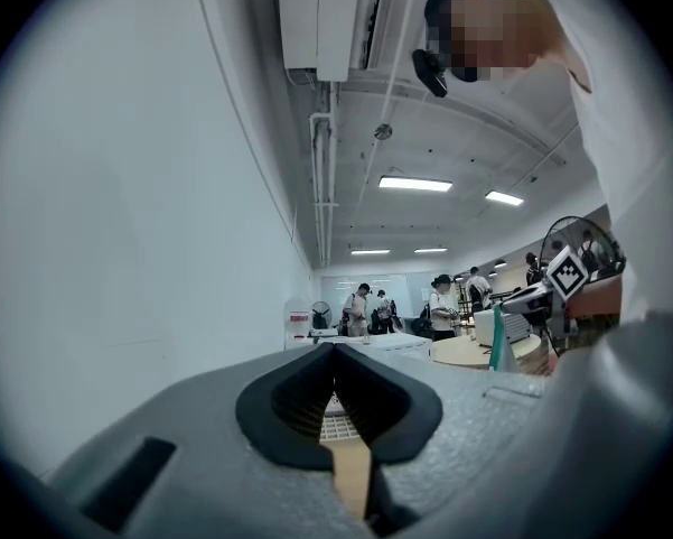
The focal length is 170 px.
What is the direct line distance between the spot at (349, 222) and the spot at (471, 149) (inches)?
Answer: 139.7 in
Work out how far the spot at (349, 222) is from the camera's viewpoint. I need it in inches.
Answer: 194.5 in
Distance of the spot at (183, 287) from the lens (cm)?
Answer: 42.6 cm
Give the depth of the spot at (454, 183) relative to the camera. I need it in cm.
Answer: 319.5 cm
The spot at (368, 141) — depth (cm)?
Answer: 227.3 cm
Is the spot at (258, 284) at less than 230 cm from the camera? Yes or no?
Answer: yes
